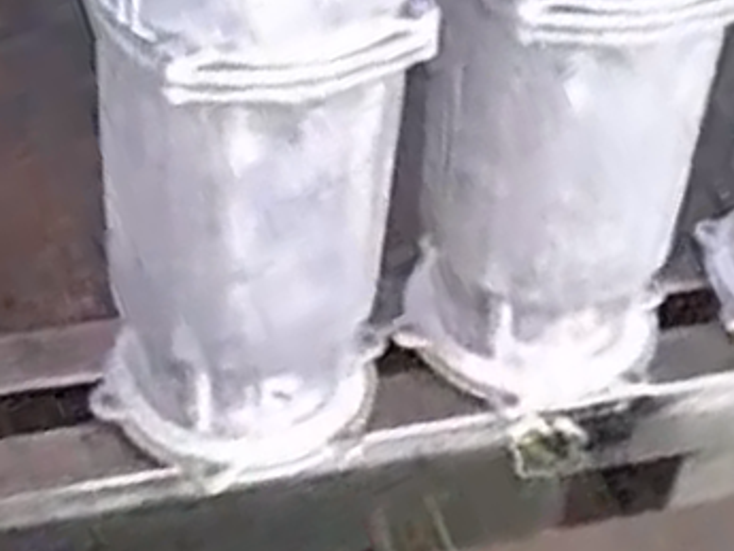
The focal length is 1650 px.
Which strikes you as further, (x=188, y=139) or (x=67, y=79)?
(x=67, y=79)

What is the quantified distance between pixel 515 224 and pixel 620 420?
0.489 feet

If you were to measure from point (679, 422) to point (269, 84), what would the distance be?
0.343 metres

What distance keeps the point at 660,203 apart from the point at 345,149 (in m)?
0.170

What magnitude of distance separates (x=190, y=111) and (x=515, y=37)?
13.7 centimetres

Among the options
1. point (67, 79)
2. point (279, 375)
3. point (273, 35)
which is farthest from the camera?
point (67, 79)

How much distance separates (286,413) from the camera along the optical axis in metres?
0.766

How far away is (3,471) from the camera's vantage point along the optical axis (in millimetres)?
764

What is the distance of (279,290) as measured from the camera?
0.684 metres

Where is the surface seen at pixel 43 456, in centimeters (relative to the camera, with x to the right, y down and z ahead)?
(-14.8, 8.2, 77.0)

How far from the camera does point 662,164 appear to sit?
0.720 metres

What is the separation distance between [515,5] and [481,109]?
0.069 metres

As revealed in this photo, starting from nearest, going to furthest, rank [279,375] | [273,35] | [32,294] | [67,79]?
[273,35] < [279,375] < [32,294] < [67,79]

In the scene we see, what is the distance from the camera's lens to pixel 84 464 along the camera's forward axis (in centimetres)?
76.7

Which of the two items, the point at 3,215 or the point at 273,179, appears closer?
the point at 273,179

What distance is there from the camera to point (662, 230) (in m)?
0.765

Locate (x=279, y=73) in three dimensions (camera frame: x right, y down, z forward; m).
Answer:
(-0.032, -0.075, 0.610)

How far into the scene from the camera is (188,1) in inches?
23.89

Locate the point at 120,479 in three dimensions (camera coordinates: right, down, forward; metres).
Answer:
(-0.112, 0.093, 0.767)

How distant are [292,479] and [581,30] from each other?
0.881ft

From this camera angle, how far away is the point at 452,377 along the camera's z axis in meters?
0.821

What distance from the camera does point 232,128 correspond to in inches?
24.51

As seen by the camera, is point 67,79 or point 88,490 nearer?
point 88,490
